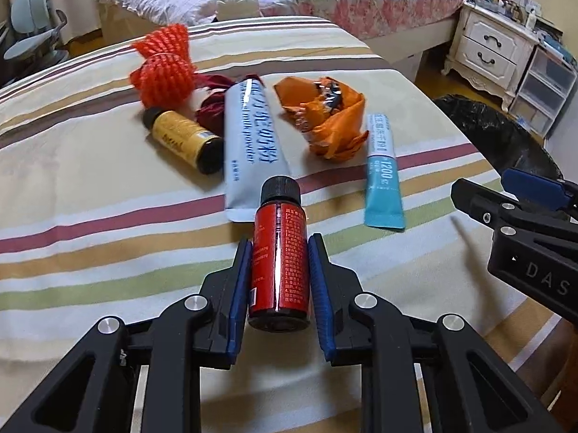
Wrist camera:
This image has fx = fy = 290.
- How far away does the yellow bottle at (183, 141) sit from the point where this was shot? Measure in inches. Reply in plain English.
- The yellow bottle at (183, 141) is at a depth of 6.4 inches.
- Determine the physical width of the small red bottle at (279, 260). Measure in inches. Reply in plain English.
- Side to side, the width of the small red bottle at (279, 260) is about 0.8 inches.
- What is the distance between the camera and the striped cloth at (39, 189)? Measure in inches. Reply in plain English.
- From where the picture was taken, the striped cloth at (39, 189) is about 6.1 inches away.
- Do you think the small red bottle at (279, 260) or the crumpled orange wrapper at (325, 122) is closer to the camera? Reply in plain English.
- Of the crumpled orange wrapper at (325, 122) and the small red bottle at (279, 260), the one nearer the lens is the small red bottle.
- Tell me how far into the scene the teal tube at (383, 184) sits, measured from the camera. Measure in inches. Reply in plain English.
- The depth of the teal tube at (383, 184) is 6.3 inches.
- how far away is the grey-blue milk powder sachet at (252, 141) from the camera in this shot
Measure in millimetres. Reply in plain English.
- The grey-blue milk powder sachet at (252, 141) sits 158 millimetres from the camera.
